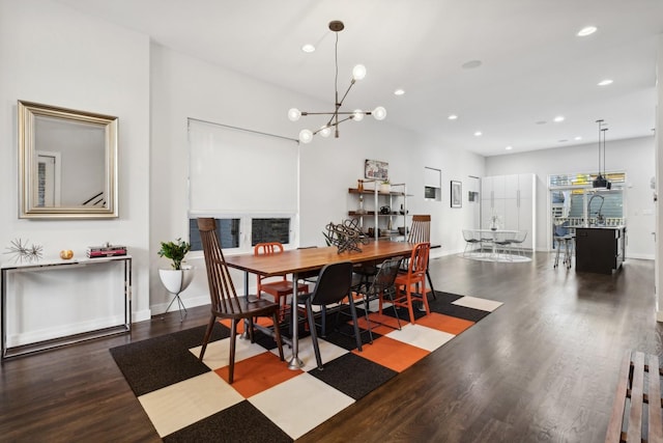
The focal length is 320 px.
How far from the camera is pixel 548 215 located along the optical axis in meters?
9.47

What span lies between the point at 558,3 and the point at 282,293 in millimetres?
3631

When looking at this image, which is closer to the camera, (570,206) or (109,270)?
(109,270)

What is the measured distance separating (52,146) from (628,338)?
5.63 metres

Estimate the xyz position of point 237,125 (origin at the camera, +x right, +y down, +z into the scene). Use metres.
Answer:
(-1.27, -1.31, 4.38)

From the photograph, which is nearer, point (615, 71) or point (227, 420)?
point (227, 420)

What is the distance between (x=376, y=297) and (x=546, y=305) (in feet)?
7.15

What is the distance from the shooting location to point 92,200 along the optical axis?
3166 mm

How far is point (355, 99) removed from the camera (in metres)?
5.42

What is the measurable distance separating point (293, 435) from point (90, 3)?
3.93 m

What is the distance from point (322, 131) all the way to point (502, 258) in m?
6.59

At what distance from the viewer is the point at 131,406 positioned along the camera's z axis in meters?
1.97

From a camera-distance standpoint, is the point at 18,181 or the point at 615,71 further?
the point at 615,71

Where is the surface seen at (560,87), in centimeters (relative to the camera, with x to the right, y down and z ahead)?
(349, -203, 491)

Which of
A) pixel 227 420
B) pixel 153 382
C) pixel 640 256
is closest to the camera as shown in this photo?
pixel 227 420

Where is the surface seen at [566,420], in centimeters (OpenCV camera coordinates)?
(134, 114, 184)

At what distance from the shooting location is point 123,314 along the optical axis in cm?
339

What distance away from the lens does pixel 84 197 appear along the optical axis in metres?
3.12

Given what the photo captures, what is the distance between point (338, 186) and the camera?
5754 mm

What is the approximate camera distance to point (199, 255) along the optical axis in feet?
13.5

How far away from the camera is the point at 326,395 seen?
6.81 feet

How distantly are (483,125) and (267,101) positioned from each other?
487 centimetres

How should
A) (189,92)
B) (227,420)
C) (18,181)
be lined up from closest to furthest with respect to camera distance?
(227,420), (18,181), (189,92)
